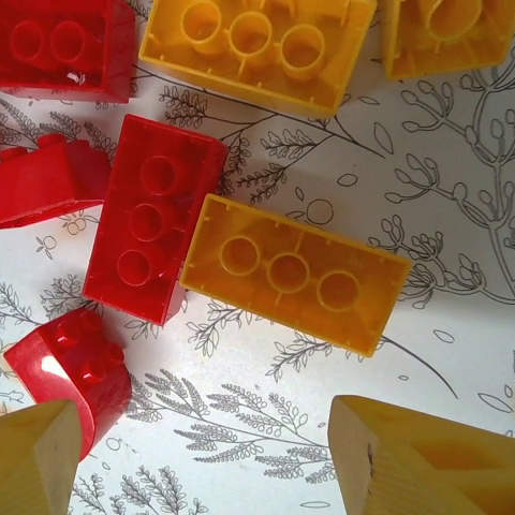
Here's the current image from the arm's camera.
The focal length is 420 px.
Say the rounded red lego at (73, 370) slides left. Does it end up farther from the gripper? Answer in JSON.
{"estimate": true}

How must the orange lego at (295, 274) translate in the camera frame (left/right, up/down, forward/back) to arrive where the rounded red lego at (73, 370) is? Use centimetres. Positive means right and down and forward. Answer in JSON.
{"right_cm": -7.4, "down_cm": 3.4, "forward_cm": 1.4}

